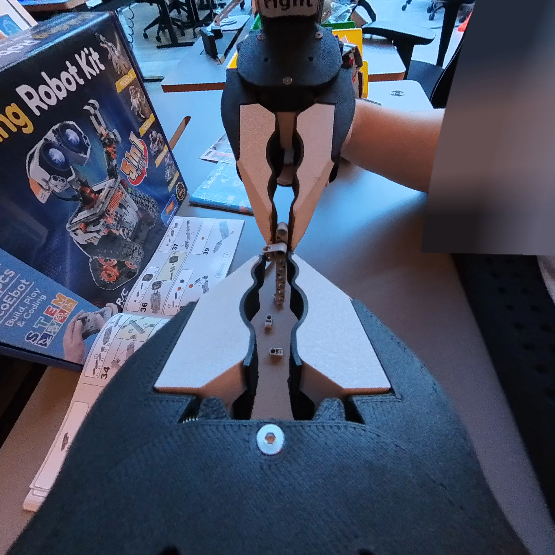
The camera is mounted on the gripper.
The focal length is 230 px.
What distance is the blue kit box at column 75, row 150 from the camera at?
It's about 22.0cm away.
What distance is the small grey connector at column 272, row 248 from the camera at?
It's about 14.4cm away.
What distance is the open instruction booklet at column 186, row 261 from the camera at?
It's about 34.3cm away.
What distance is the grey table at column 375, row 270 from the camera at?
It's about 31.7cm away.
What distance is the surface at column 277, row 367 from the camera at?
It's about 25.8cm away.
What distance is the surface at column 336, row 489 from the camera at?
It's about 4.3cm away.
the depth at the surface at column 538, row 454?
Estimated at 19.8cm.
